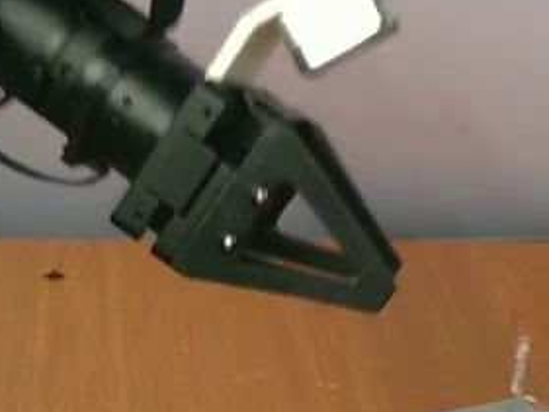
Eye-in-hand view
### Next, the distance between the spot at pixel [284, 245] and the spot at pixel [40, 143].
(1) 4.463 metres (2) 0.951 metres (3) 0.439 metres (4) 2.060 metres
3

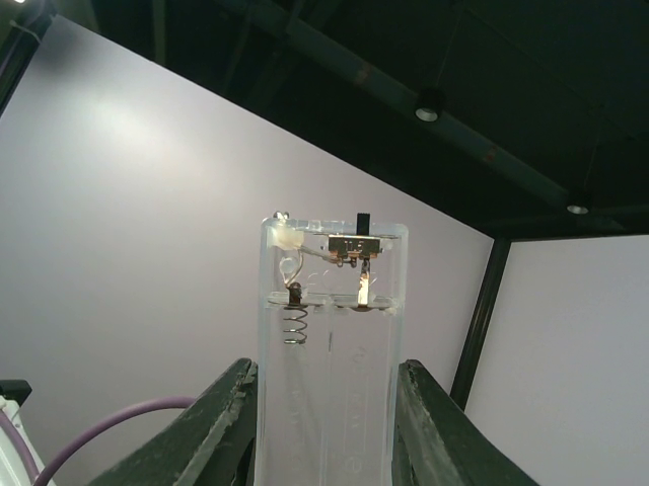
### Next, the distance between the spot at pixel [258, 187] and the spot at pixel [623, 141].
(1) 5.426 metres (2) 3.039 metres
2

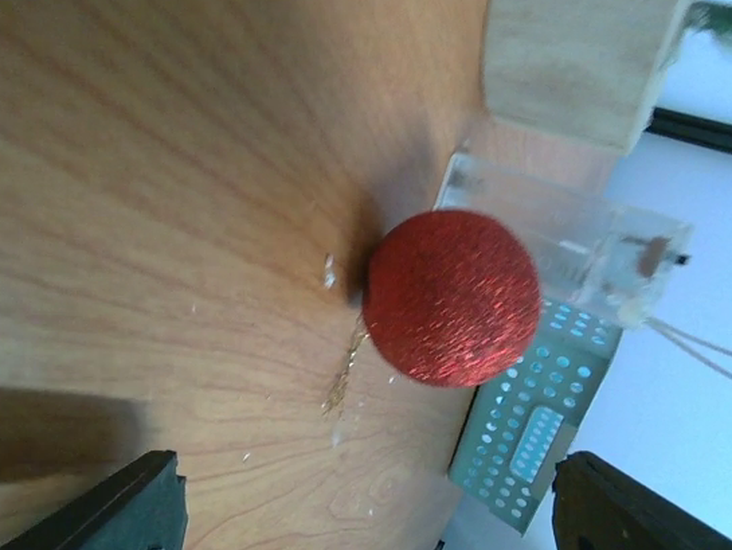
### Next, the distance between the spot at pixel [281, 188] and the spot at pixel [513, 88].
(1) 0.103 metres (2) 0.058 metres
1

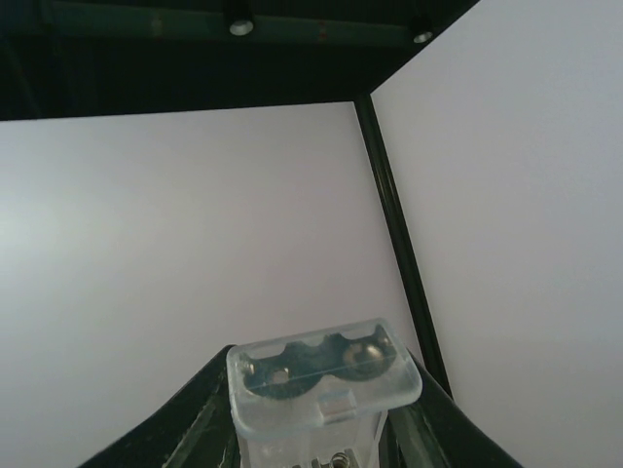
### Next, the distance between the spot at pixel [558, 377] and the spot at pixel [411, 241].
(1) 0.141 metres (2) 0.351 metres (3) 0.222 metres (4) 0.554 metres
2

